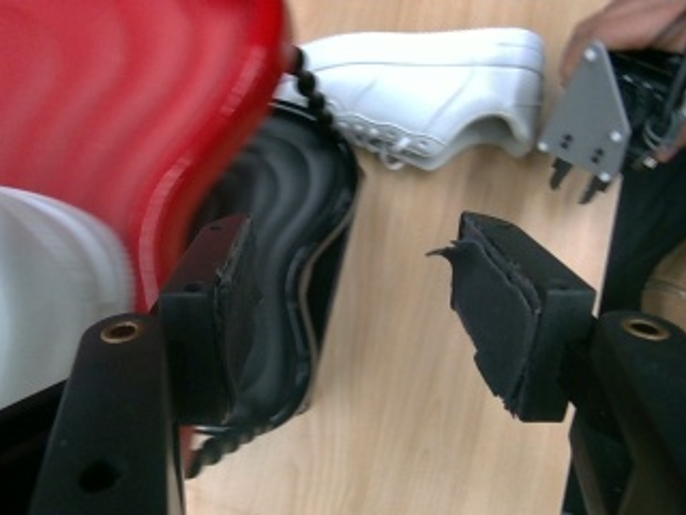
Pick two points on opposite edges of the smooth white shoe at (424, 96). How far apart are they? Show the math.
Physical size ≈ 12.2 cm
Edge pixels: (422, 32), (427, 168)
Size in the image = √((427 − 422)² + (168 − 32)²) = 136 px
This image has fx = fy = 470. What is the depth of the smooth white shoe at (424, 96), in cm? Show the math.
Distance from the camera = focal length × physical size / size in the image = 470 × 12.2 / 136 = 42.2 cm
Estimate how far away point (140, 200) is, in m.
0.200
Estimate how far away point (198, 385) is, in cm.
8.5
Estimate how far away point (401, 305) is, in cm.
47.8
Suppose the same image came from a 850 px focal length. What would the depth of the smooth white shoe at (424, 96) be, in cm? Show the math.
Distance from the camera = focal length × physical size / size in the image = 850 × 12.2 / 136 = 76.2 cm
